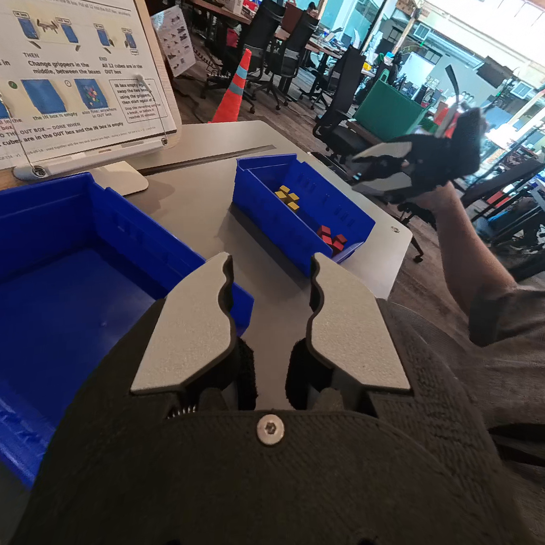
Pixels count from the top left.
which is deeper the printed instruction board at (73,73) or the orange cone at (236,88) I'd go with the orange cone.
Can you tell how far the empty blue bin at (122,227) is from the camera? Roughly 32.6 centimeters.
How far are the spot at pixel (102,261) and the orange cone at (236,88) from each other? The distance is about 214.3 centimeters.
closer to camera: the smaller blue bin at (274,224) or the spot at pixel (407,139)? The spot at pixel (407,139) is closest.
Give the depth of the grey table at (191,212) relative to the camera. I'd estimate 47.9 centimeters.
I'm trying to tell which is farther from the camera, the spot at pixel (357,167) or the spot at pixel (399,143). Probably the spot at pixel (357,167).
How much farther off is the spot at pixel (102,261) than the spot at pixel (342,457)? Just about 29.8 centimeters.
